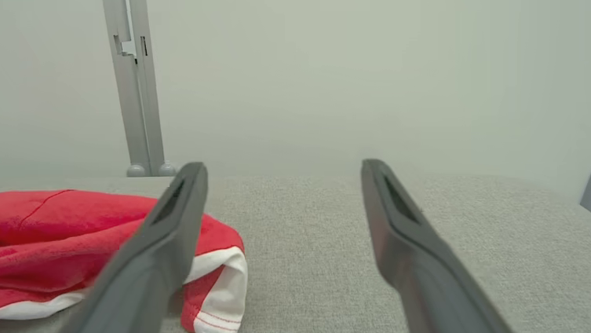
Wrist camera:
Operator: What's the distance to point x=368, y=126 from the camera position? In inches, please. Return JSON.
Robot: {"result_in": 31.0}
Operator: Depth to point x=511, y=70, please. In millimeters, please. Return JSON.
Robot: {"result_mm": 755}
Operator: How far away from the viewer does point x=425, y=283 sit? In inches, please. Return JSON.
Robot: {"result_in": 2.9}
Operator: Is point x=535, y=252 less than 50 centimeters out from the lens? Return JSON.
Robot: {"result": true}
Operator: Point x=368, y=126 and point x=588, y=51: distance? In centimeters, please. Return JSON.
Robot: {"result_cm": 43.5}
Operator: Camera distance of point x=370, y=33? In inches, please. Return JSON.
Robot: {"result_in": 27.9}
